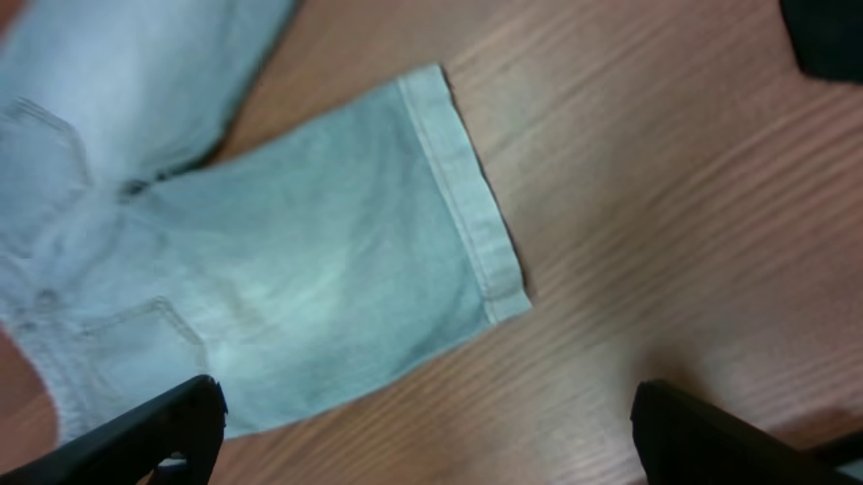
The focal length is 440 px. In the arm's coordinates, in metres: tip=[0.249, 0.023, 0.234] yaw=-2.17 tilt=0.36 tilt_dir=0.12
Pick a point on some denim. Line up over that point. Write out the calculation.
Denim: at (289, 270)
Spot straight below the gripper: (508, 236)
Error right in the image ~ -0.191 m
Error up in the image ~ -0.038 m
Image right, in the arm's axes = (cos(yaw), sin(yaw)) = (cos(-2.17), sin(-2.17)) = (-0.564, -0.826)
Image up, in the arm's axes = (-sin(yaw), cos(yaw)) = (0.826, -0.564)
Move = error right * image right + error up * image up = -0.191 * (-0.564, -0.826) + (-0.038) * (0.826, -0.564) = (0.076, 0.179) m
Goal = tip + move = (0.249, 0.023) + (0.076, 0.179) = (0.325, 0.202) m
Distance to move = sqrt(0.076**2 + 0.179**2) = 0.194 m
Lined up before moving (within 0.02 m)? 0.194 >= 0.02, so no
